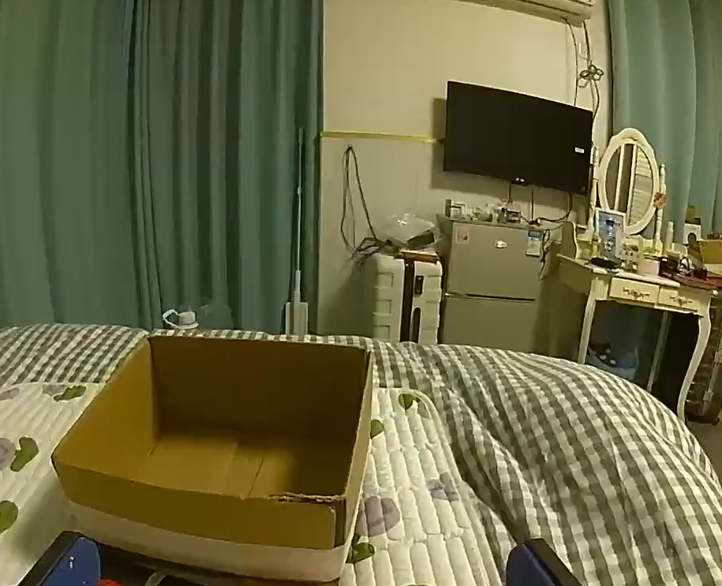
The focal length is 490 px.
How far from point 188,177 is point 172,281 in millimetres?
534

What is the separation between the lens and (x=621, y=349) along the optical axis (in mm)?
2199

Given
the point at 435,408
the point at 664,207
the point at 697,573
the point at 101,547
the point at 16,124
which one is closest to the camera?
the point at 697,573

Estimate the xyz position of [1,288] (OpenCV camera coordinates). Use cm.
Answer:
(-109.7, -7.3, 121.5)

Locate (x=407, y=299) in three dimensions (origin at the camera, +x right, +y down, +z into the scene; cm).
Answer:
(18.5, 2.3, 194.2)

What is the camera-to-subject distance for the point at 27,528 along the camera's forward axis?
31.6 centimetres

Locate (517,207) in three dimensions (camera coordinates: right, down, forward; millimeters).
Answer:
(753, -433, 2261)

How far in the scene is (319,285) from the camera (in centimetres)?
237.3

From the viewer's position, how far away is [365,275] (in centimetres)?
213.8

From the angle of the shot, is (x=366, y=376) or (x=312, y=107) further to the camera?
(x=312, y=107)

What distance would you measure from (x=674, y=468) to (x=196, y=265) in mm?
2320

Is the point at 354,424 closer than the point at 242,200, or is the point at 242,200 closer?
the point at 354,424

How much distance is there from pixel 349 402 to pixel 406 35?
2175 millimetres

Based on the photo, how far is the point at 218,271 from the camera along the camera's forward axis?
92.81 inches

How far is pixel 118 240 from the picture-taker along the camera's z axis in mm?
2106

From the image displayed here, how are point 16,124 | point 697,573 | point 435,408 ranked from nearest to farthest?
point 697,573 < point 435,408 < point 16,124

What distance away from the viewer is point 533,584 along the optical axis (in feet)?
0.281

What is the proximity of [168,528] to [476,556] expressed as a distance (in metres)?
0.237

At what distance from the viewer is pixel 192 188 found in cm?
228.9

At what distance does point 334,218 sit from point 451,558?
6.751ft

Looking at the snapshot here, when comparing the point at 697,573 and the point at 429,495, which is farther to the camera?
the point at 429,495

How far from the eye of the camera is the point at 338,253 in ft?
7.671

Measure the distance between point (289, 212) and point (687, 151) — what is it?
2144 millimetres
